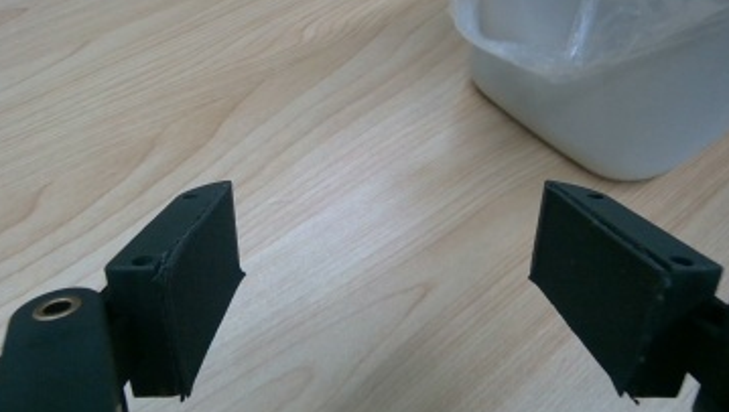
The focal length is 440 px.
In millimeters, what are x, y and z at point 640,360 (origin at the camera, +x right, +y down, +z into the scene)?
(47, 26, 75)

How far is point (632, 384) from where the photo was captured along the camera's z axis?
77mm

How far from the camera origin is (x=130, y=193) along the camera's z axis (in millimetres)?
179

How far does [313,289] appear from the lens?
0.154 meters

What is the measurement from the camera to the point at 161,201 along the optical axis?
0.177 m

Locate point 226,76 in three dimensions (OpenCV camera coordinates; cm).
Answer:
(-7.1, -6.7, 22.3)

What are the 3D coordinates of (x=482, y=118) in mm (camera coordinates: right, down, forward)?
(54, -40, 205)

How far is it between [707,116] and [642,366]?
129 mm

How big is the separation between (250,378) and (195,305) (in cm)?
6.8

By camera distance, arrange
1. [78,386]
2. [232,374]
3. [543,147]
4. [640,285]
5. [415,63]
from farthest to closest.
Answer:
[415,63], [543,147], [232,374], [640,285], [78,386]

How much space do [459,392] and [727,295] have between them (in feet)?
0.334

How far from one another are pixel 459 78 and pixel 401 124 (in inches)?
1.78

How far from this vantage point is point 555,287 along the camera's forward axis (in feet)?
0.320

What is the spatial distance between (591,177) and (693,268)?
0.125 m

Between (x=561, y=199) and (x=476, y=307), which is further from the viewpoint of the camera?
(x=476, y=307)

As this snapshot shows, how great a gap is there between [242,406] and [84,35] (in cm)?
23.4

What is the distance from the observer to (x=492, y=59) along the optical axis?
0.189 m

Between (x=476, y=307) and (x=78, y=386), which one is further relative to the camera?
(x=476, y=307)

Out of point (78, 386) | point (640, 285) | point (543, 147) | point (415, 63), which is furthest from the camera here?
point (415, 63)

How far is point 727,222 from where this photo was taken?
17.3 cm

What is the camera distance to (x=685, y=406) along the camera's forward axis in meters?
0.131

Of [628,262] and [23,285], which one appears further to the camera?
[23,285]

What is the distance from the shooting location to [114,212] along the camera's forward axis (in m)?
0.174
